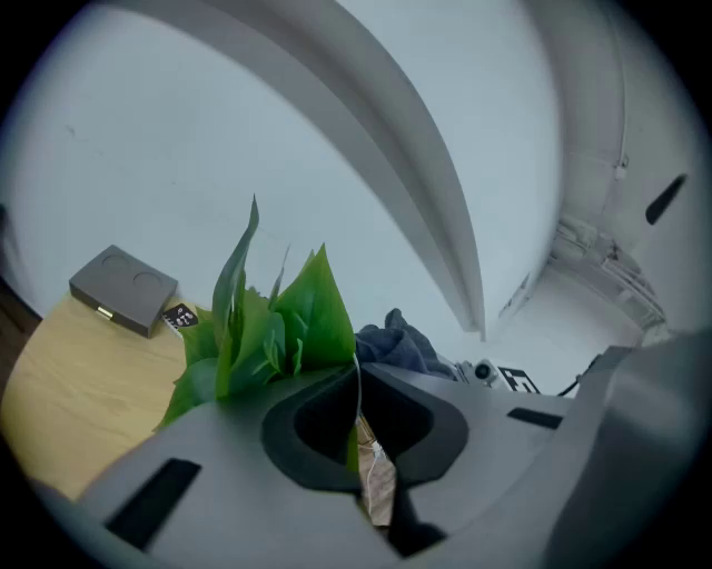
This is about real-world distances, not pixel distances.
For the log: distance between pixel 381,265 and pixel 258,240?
40.4 cm

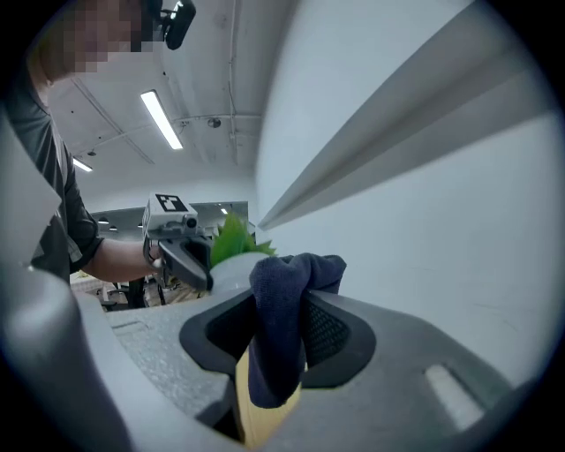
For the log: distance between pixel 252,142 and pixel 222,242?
278.3 cm

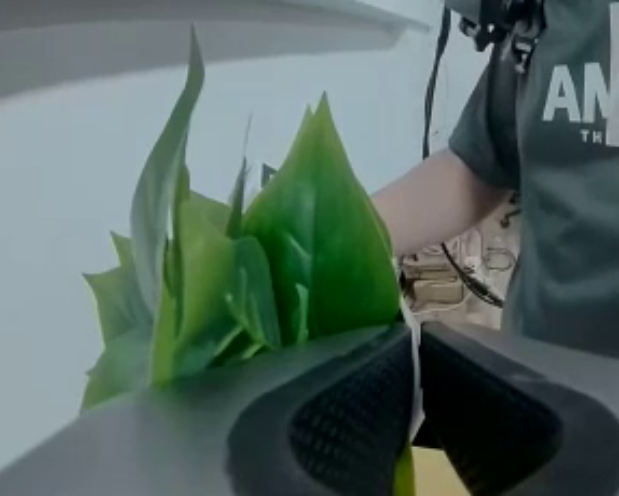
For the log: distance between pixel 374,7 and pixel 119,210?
109.9 cm

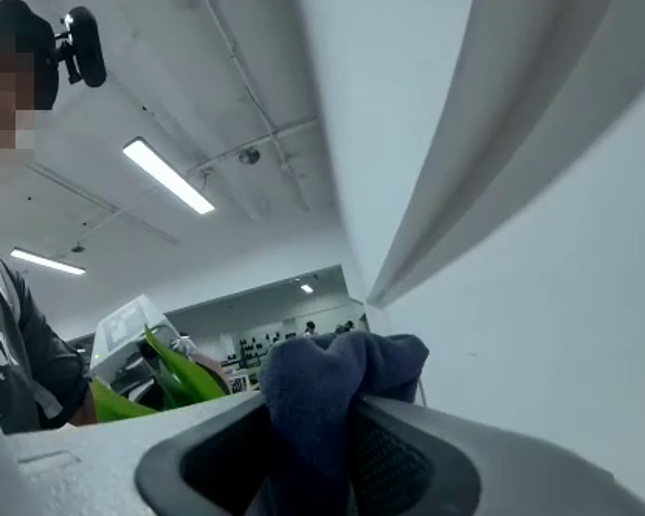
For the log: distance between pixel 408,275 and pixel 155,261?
414.1 cm

